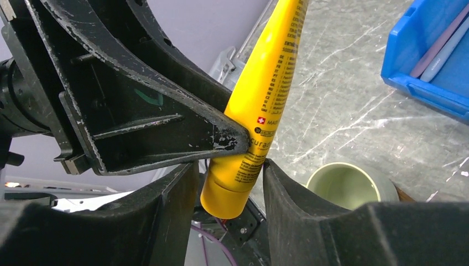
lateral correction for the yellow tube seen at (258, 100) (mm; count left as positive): -15
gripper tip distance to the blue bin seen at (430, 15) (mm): 346
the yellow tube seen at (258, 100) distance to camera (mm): 114
